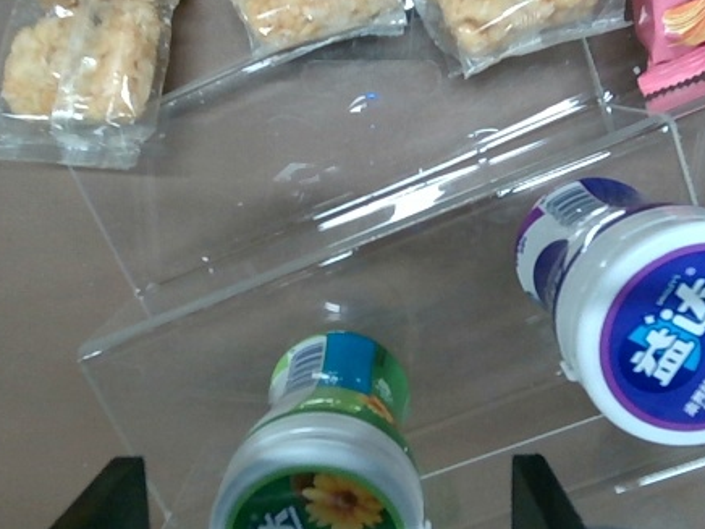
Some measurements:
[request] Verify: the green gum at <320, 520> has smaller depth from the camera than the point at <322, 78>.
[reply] yes
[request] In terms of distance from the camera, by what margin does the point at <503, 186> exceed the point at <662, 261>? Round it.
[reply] 16 cm
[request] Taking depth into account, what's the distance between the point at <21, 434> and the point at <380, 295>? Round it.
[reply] 21 cm
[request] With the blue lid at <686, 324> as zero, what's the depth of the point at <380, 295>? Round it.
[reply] 18 cm
